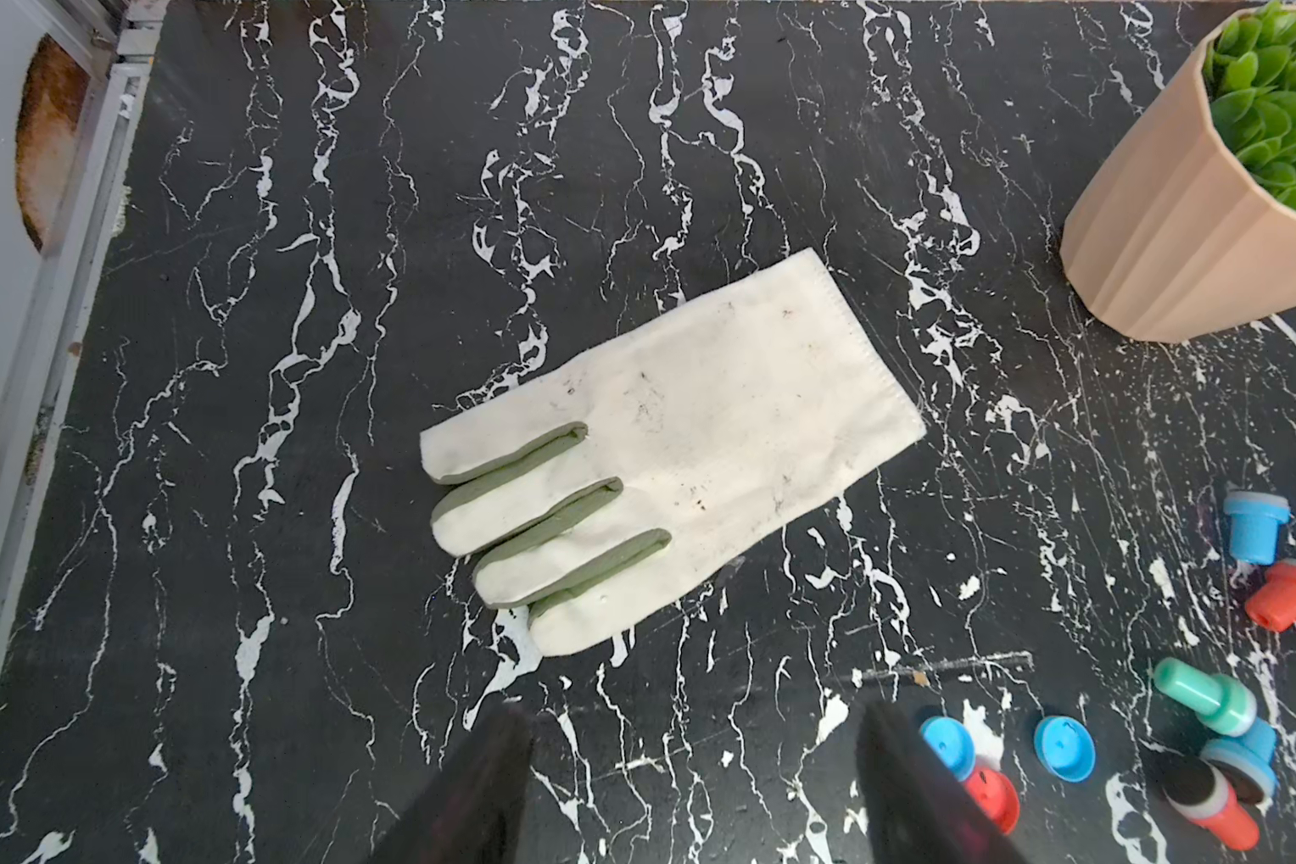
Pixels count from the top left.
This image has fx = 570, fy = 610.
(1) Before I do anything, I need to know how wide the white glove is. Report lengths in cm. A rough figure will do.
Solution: 13 cm
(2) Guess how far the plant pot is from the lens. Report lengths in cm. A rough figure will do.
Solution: 29 cm
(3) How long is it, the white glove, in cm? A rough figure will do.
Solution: 24 cm
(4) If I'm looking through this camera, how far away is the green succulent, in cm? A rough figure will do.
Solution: 26 cm
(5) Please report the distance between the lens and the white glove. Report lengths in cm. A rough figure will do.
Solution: 31 cm
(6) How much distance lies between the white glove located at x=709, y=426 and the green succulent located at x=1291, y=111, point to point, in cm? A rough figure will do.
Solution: 30 cm
